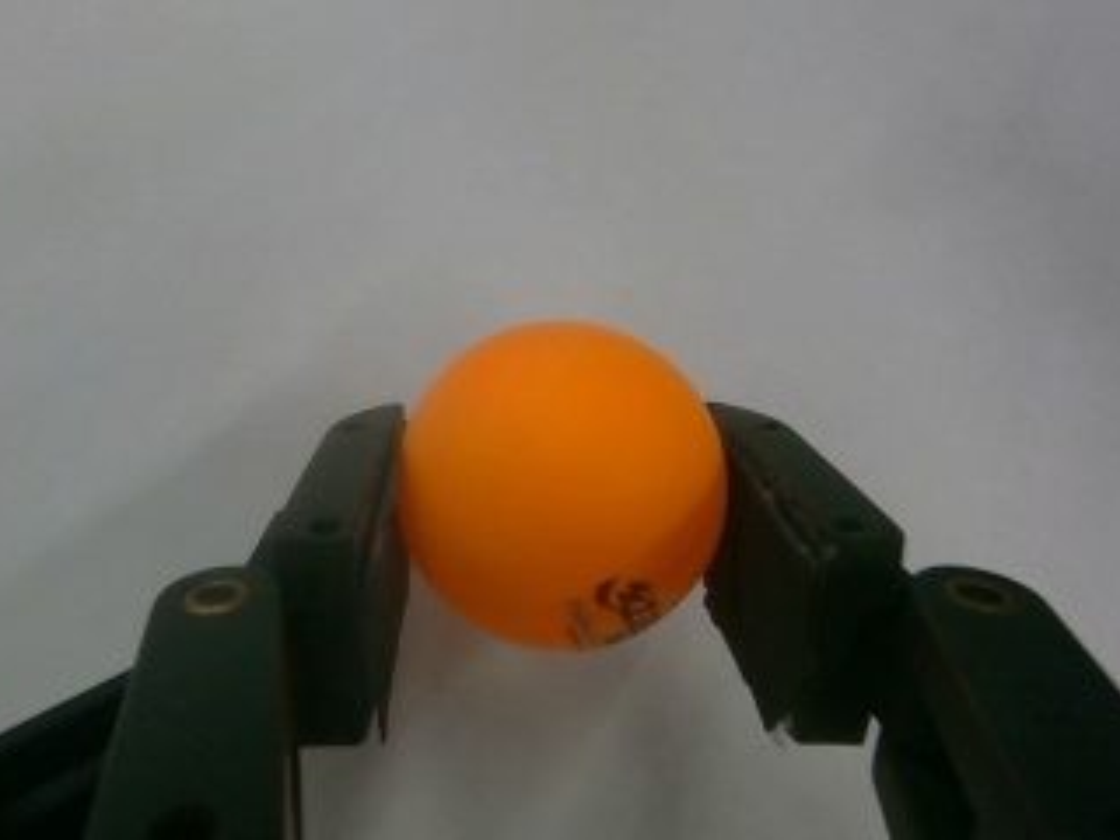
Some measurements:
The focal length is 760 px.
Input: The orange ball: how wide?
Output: 3.3 cm
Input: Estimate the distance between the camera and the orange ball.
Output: 6.8 cm
